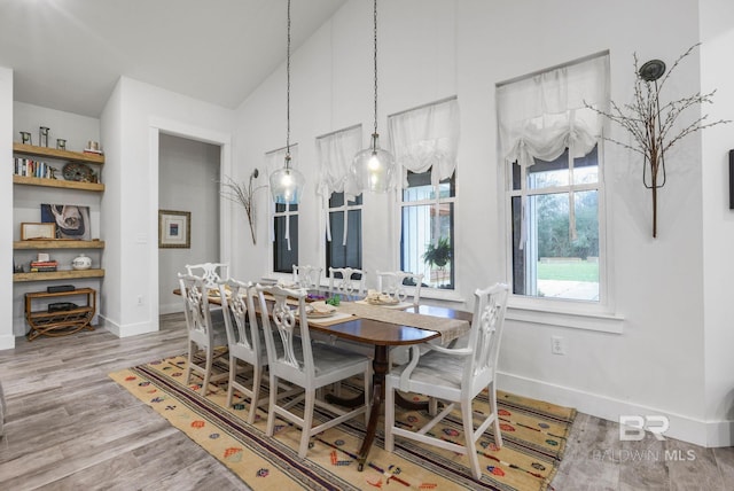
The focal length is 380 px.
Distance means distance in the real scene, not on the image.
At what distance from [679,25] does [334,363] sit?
3007mm

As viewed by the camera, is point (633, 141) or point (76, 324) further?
point (76, 324)

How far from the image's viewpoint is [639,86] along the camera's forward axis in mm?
2502

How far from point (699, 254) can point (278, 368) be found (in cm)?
268

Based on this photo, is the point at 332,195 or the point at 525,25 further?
the point at 332,195

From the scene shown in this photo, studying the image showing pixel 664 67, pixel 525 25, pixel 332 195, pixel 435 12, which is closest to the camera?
pixel 664 67

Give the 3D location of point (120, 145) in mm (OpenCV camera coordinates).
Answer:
(-3115, -1271, 4777)

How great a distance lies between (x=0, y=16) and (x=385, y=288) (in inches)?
183

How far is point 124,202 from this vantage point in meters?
4.77

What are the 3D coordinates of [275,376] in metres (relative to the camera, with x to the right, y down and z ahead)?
(-0.58, 0.84, 2.42)

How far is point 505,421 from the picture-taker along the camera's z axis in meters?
2.58

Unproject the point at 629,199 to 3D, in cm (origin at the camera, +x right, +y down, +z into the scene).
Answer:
(177, -31, 255)

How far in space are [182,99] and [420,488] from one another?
219 inches

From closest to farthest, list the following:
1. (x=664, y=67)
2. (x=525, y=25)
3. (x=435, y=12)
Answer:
(x=664, y=67) < (x=525, y=25) < (x=435, y=12)

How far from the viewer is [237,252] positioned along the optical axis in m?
5.88

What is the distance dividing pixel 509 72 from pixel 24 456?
418 centimetres

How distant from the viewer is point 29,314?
181 inches

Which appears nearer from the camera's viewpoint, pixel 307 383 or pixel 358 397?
pixel 307 383

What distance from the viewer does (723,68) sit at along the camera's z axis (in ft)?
7.55

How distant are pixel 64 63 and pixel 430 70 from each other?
4256 mm

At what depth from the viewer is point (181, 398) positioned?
296 centimetres

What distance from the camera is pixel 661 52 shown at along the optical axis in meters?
2.42

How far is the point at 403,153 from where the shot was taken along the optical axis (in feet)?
12.4
